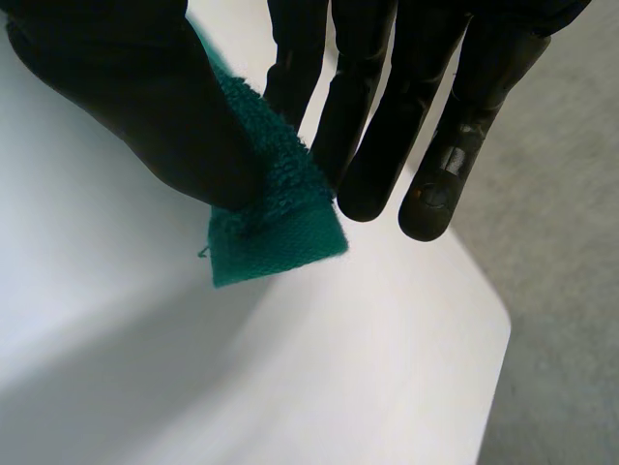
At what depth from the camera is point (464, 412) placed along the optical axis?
47.1 cm

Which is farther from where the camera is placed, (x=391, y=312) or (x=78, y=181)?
(x=391, y=312)

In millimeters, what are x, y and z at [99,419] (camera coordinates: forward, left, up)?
(232, 127, -117)

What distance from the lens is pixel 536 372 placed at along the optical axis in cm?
72.3

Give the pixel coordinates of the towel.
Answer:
[277, 229]

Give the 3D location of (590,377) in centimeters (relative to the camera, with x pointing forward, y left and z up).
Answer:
(67.1, -50.6, -26.3)

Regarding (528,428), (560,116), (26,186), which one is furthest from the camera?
(528,428)

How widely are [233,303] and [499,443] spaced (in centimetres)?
79.3

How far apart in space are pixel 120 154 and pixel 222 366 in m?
0.20

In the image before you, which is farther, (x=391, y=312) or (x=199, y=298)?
(x=391, y=312)

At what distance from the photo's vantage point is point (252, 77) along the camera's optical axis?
53.4 centimetres

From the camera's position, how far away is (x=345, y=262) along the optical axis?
0.45 m

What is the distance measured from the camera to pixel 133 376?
253mm

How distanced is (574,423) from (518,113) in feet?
1.92

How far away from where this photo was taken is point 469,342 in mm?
558

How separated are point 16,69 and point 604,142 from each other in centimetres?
72.6

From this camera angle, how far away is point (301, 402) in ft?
1.06

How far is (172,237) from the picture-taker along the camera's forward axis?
319 mm
